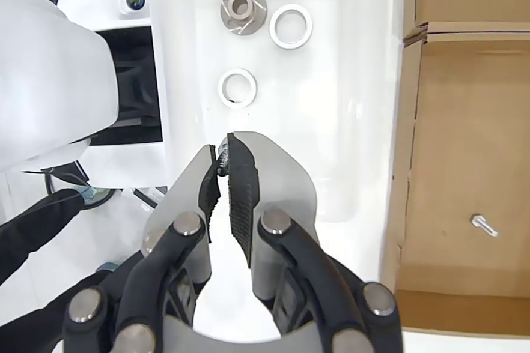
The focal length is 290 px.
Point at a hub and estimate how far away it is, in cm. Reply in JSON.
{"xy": [243, 10], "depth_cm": 32.7}
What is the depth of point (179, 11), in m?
0.36
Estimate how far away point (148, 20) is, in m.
0.71
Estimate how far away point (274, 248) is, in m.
0.08
